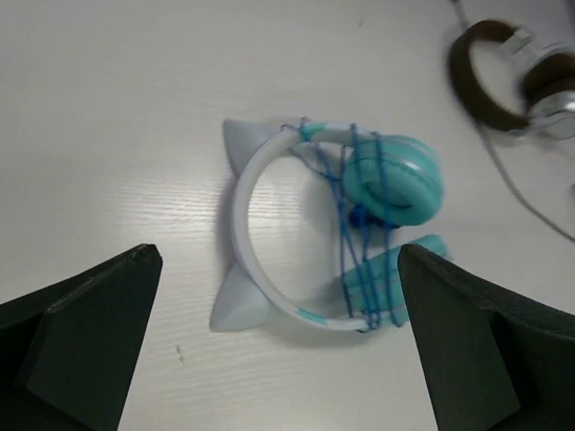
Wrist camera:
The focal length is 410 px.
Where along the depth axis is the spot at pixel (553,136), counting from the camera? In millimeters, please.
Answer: 526 mm or so.
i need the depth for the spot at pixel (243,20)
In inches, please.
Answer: 15.2 in.
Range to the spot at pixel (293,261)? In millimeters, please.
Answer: It's roughly 345 mm from the lens.
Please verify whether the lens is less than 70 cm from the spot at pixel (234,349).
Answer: Yes
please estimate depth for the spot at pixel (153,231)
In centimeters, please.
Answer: It's 30.4 cm away.
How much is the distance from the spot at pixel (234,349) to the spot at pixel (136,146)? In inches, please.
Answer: ~6.7 in
